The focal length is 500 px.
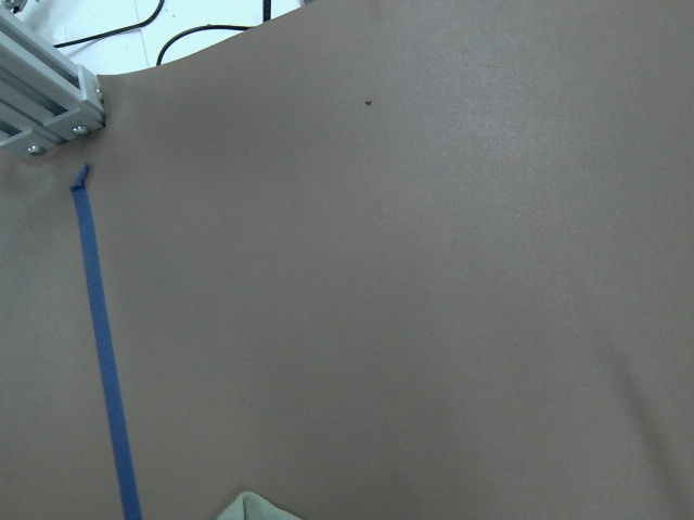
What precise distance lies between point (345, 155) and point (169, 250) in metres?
0.114

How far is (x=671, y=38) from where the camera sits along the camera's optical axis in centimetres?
25.4

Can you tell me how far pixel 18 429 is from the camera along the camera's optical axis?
283 millimetres

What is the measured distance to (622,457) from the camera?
0.213 m

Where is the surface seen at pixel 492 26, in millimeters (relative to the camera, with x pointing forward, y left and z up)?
(277, -80, 128)

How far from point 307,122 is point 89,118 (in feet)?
0.433

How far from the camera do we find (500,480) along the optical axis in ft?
0.734

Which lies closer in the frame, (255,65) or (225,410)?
(225,410)

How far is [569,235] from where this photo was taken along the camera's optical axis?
239 mm

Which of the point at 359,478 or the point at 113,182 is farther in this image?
the point at 113,182

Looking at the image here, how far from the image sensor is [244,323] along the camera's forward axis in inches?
10.53

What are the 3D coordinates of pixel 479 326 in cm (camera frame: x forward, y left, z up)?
(24.1, -6.3, -3.3)

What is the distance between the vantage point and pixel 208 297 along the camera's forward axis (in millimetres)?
275

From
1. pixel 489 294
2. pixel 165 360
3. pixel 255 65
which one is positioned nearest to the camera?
pixel 489 294

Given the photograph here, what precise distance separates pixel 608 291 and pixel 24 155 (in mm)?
344

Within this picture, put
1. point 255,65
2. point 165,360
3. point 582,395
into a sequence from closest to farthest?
point 582,395 < point 165,360 < point 255,65

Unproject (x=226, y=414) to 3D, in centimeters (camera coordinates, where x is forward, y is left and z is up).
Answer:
(25.9, 6.3, -8.1)

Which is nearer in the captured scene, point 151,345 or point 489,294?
point 489,294

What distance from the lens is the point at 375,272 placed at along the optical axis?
0.258 metres

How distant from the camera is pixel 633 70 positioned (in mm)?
255

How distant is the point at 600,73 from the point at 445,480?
0.712 feet

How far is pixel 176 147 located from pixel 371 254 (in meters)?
0.139

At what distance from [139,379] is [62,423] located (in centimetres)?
5.2
